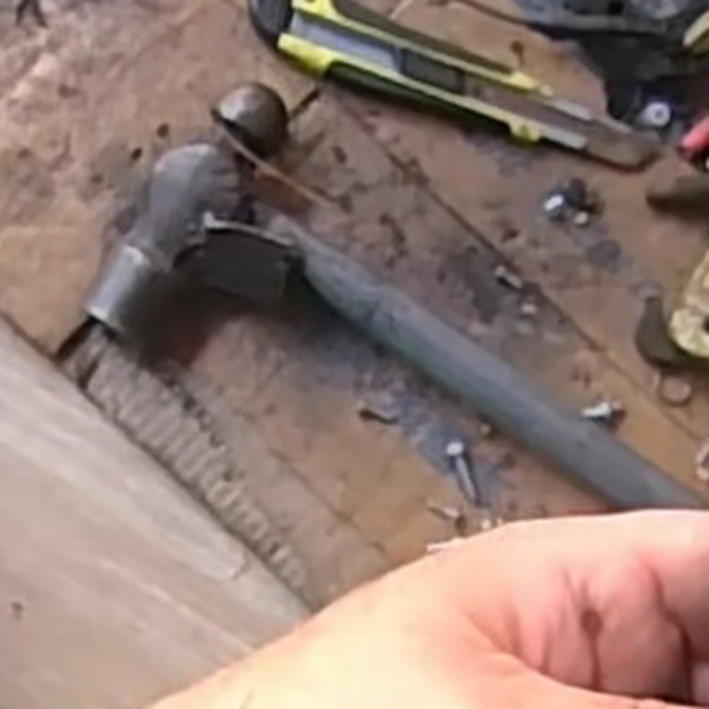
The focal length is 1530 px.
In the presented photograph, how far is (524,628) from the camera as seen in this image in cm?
25.2

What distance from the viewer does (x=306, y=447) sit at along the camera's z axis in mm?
672

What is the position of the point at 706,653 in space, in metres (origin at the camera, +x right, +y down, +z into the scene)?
(0.060, 0.051, 0.265)

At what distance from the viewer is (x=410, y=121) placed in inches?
27.33

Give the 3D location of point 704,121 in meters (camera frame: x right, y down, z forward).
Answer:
(0.161, -0.107, 0.707)

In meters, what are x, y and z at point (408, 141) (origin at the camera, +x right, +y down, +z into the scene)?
(0.024, -0.097, 0.694)

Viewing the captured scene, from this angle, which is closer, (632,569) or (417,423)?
(632,569)

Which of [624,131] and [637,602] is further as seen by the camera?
[624,131]

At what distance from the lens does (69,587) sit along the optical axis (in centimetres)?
66.4

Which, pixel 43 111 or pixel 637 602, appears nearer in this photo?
pixel 637 602

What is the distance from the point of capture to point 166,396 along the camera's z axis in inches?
26.25

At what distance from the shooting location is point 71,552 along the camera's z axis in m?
0.666

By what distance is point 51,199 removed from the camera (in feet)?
2.197

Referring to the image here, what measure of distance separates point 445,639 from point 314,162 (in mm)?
462

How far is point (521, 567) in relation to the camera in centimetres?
25.8

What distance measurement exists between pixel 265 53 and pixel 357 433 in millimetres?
175

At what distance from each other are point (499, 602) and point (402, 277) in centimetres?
44.1

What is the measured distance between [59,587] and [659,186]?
32.4 centimetres

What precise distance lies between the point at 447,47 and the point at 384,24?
0.106 ft

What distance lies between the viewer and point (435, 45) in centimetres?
69.2

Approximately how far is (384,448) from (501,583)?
41.8 cm
